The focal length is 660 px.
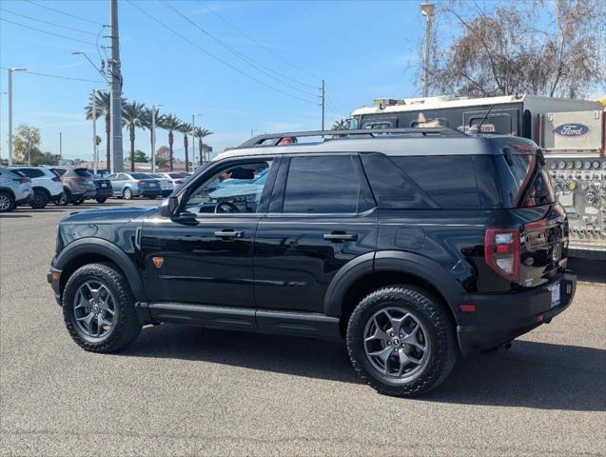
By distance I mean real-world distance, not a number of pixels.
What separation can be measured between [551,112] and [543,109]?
0.38 metres

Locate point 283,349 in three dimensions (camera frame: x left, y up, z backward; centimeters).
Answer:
(19, -114, -621)

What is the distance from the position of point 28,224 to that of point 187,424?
15.6 metres

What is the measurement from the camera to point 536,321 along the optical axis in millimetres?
4746

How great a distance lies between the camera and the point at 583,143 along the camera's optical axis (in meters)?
8.77

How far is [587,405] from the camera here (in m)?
4.77

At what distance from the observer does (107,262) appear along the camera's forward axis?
20.0 ft

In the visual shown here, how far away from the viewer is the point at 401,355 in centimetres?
488

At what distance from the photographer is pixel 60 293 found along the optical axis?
628cm

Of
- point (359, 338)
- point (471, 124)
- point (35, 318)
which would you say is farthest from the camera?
point (471, 124)

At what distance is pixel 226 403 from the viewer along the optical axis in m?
4.80

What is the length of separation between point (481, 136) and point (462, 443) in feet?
7.12

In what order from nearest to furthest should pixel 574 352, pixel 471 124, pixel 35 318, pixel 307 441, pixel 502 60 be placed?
pixel 307 441, pixel 574 352, pixel 35 318, pixel 471 124, pixel 502 60

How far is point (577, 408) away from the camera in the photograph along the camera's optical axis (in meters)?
4.71

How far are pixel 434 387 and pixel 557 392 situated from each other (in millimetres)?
1002

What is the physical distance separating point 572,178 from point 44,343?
22.2ft

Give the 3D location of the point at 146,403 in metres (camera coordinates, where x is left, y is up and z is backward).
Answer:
(1.13, -1.26, -4.79)

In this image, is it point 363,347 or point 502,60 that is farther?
point 502,60

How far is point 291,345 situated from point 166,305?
1.33 meters

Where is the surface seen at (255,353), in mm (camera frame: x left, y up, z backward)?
(436, -1146, -6078)

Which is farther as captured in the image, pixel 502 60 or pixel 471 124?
pixel 502 60

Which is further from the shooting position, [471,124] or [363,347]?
[471,124]

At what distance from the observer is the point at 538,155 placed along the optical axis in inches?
212
